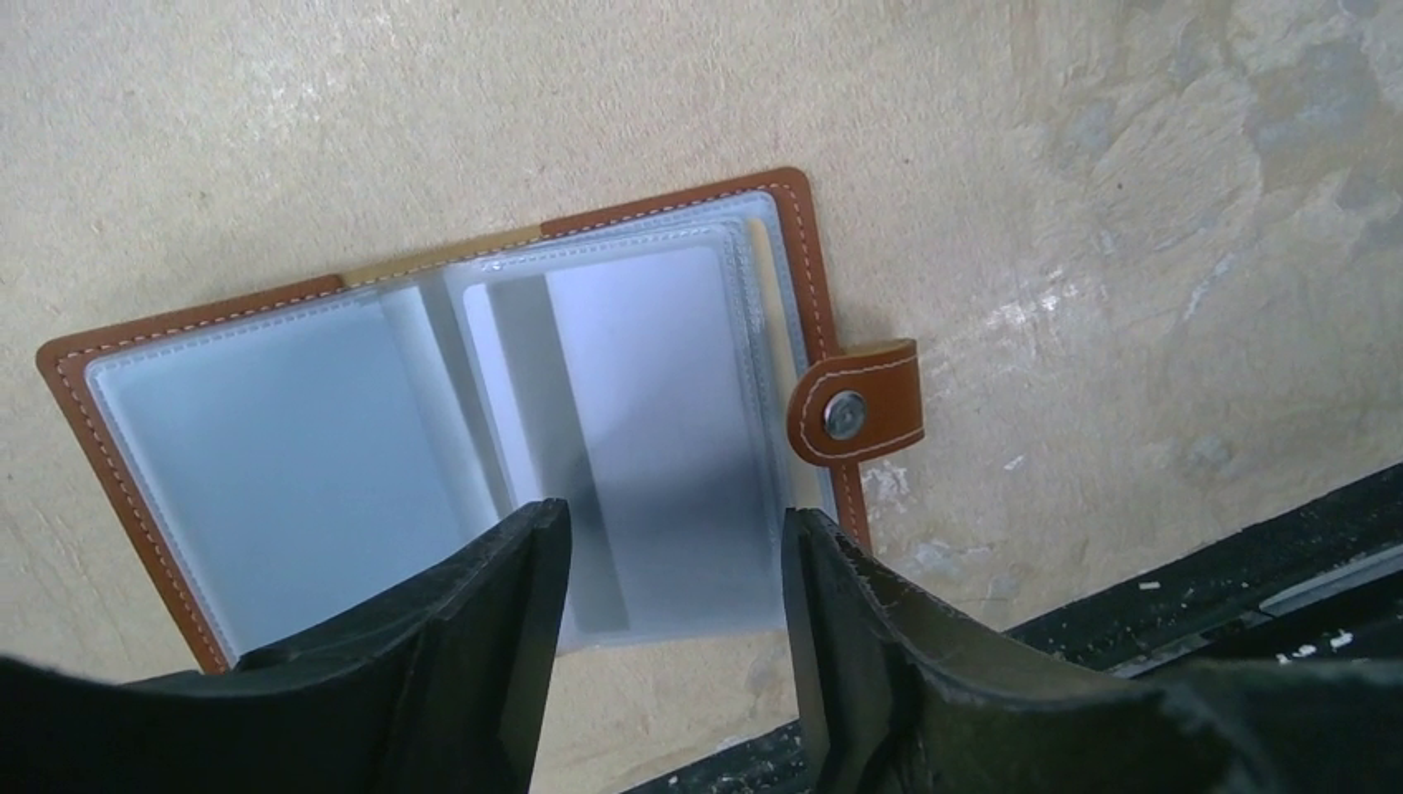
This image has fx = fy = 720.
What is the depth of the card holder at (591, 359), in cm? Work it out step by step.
True span ≈ 16.7 cm
Opposite edges: (136, 546), (916, 366)
Span in the image = √((916 − 136)² + (546 − 366)²) = 800 px
Depth = focal length × true span ÷ span in the image = 720 × 16.7 ÷ 800 = 15.0 cm
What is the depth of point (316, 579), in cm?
16.0
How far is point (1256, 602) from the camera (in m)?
0.18
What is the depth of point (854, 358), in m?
0.13
